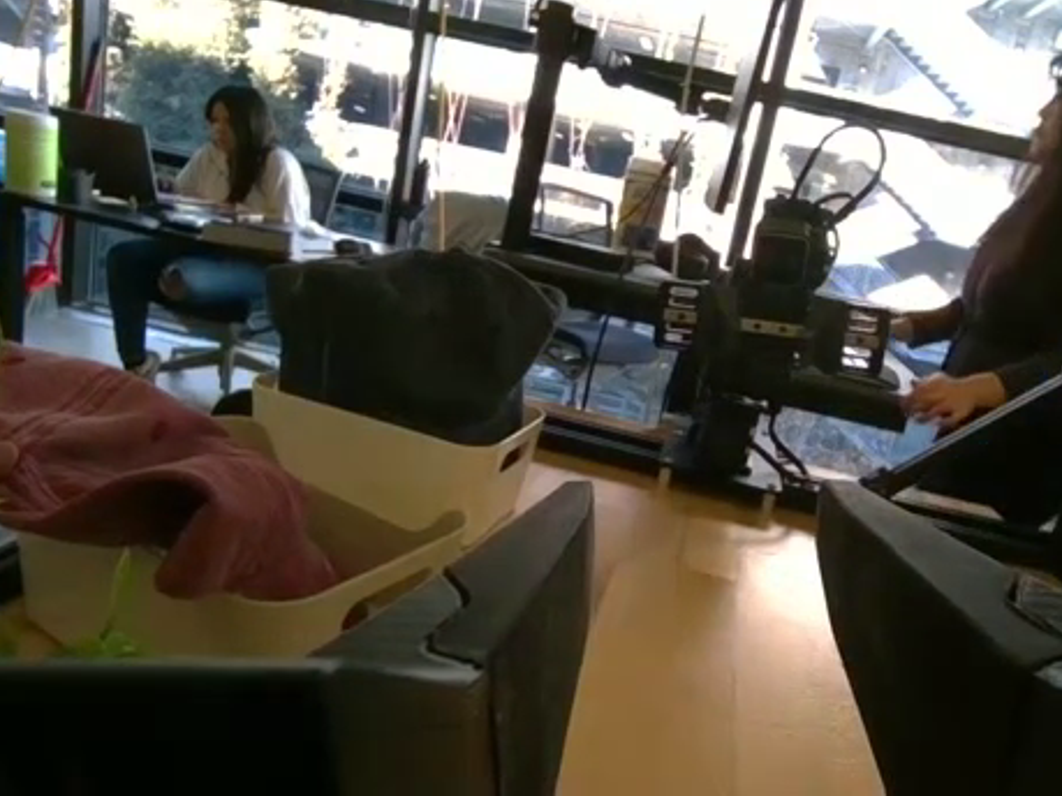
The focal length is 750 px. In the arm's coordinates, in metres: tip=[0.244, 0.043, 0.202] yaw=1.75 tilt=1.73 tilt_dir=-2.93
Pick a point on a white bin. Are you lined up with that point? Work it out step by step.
White bin: pixel (408, 475)
Going straight down, the gripper lands: below the picture
Gap right in the picture ≈ -0.144 m
Gap up in the picture ≈ 0.395 m
Picture right, in the arm's axes = (cos(yaw), sin(yaw)) = (cos(1.75), sin(1.75)) = (-0.178, 0.984)
Picture up, in the arm's axes = (-sin(yaw), cos(yaw)) = (-0.984, -0.178)
Move = gap right × picture right + gap up × picture up = -0.144 × (-0.178, 0.984) + 0.395 × (-0.984, -0.178) = (-0.363, -0.212) m
Goal = tip + move = (0.244, 0.043) + (-0.363, -0.212) = (-0.119, -0.169) m
Length of the move = √((-0.363)² + (-0.212)²) = 0.420 m
Lined up (within 0.02 m)? 0.420 ≥ 0.02, so no
